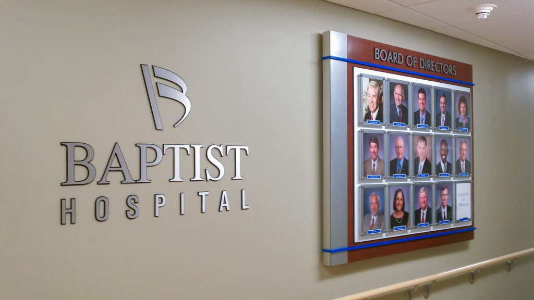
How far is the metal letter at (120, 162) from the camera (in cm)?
272.9
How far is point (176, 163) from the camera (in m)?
2.967
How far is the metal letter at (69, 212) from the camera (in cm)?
254.3
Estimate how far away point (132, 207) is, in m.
2.783
